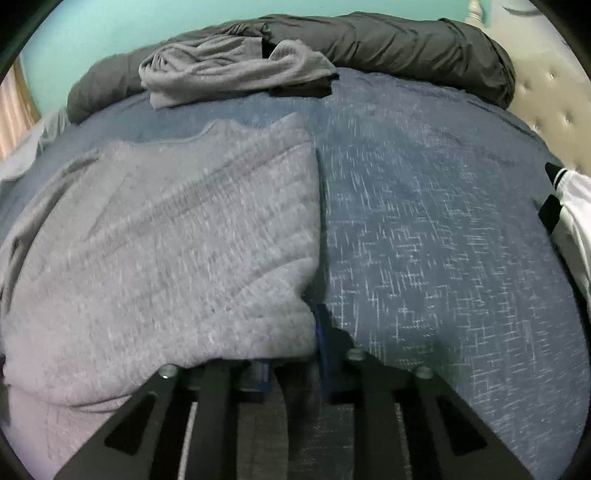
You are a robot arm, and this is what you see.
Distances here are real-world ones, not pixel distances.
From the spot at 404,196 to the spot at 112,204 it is 287 mm.
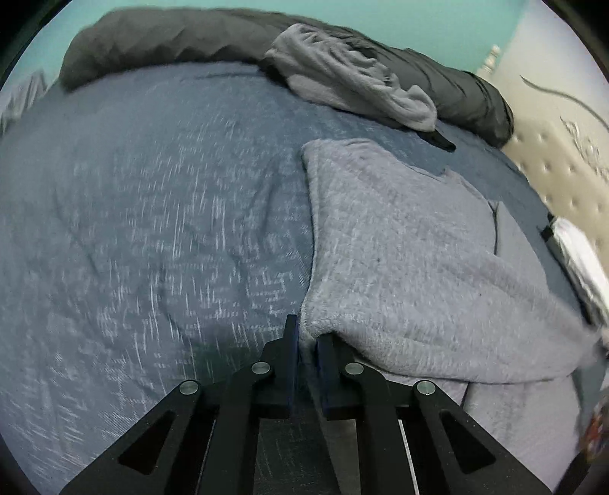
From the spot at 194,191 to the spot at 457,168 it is 507 mm.
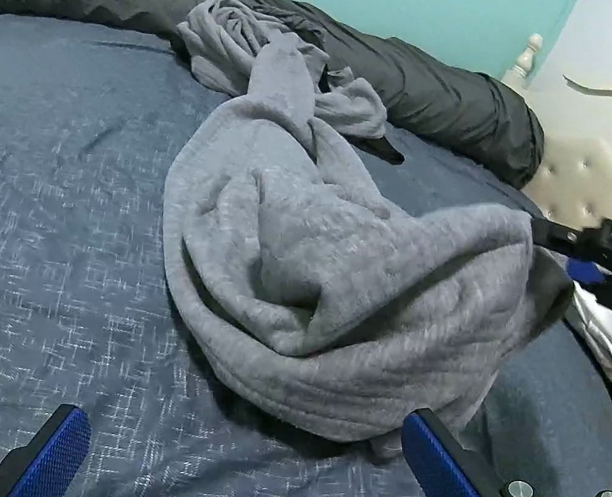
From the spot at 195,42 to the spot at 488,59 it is 1083 mm.
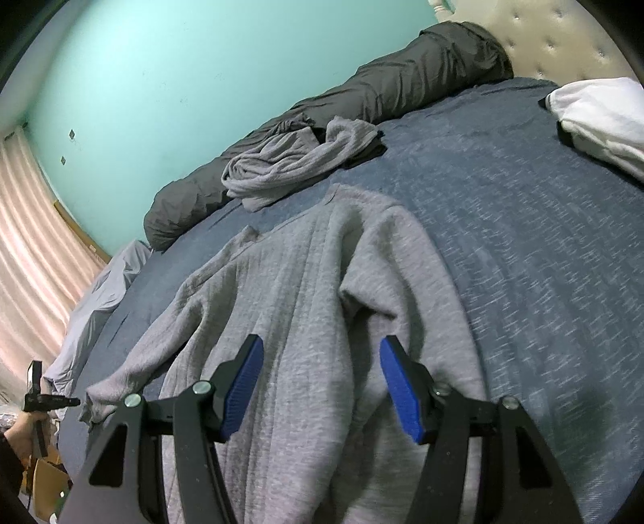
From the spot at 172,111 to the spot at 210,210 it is 636 mm.
